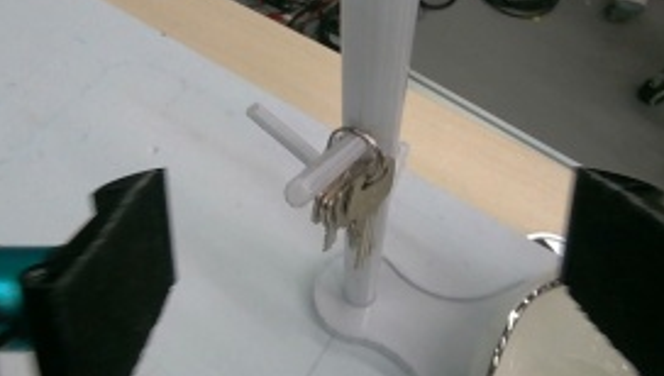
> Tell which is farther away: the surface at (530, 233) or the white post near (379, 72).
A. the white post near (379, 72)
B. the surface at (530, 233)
B
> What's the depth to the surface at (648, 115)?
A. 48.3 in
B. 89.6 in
A
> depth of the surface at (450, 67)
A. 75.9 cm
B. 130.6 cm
B
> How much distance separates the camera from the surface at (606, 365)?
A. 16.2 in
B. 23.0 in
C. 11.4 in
C
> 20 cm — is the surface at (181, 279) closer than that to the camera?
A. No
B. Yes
A
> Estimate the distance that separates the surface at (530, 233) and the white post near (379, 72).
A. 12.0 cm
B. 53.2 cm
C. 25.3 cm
C
